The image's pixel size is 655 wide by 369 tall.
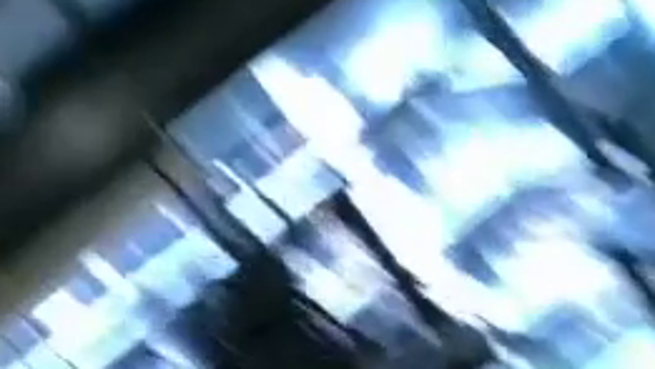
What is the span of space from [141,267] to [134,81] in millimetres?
761

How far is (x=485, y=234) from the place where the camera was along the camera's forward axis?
315.3cm

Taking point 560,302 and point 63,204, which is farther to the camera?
point 63,204

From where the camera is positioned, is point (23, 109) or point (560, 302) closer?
point (560, 302)

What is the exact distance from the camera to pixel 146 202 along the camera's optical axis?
332.9cm

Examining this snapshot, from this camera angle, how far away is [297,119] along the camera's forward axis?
327.6 centimetres

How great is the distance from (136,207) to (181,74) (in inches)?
22.45

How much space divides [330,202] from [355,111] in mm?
371

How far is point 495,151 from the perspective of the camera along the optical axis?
3.181m

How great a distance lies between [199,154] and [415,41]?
95.3cm

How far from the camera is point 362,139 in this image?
3.248 meters

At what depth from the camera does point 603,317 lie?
298.5cm

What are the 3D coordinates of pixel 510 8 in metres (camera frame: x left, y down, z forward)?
(-0.664, -0.635, 3.161)

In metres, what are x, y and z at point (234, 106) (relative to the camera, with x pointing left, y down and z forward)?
(0.381, -0.305, 3.306)

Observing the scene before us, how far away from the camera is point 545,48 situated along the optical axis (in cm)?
313.7

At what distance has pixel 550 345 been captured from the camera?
3.005 meters

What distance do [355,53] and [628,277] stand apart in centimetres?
132.1

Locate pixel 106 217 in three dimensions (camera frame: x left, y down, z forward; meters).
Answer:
(0.927, 0.137, 3.335)

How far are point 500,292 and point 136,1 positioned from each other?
183.2 centimetres

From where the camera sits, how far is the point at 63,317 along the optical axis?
10.915 feet
